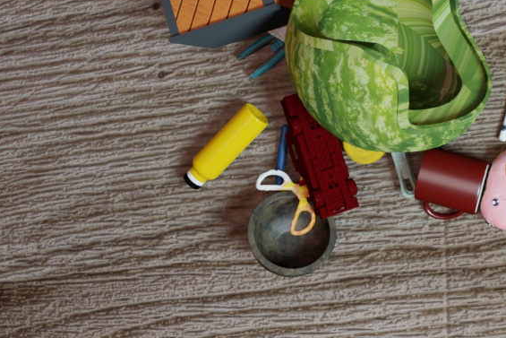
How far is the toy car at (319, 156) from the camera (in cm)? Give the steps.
Opposite edges: (295, 94), (337, 214)
Physical size ≈ 17.3 cm
Size in pixels = √((337 − 295)² + (214 − 94)²) = 127 px
Focal length ≈ 820 px
Depth = focal length × physical size ÷ size in pixels = 820 × 17.3 ÷ 127 = 111.7 cm
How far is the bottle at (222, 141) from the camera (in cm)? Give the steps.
Opposite edges: (260, 110), (188, 184)
Physical size ≈ 14.7 cm
Size in pixels = √((260 − 188)² + (184 − 110)²) = 103 px
Depth = focal length × physical size ÷ size in pixels = 820 × 14.7 ÷ 103 = 117.0 cm
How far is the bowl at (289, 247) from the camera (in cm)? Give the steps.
Opposite edges: (251, 213), (327, 259)
Physical size ≈ 12.2 cm
Size in pixels = √((327 − 251)² + (259 − 213)²) = 89 px
Depth = focal length × physical size ÷ size in pixels = 820 × 12.2 ÷ 89 = 112.4 cm
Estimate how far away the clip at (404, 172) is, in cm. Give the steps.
Opposite edges: (398, 152), (411, 198)
Physical size ≈ 6.5 cm
Size in pixels = √((411 − 398)² + (198 − 152)²) = 48 px
Depth = focal length × physical size ÷ size in pixels = 820 × 6.5 ÷ 48 = 111.0 cm
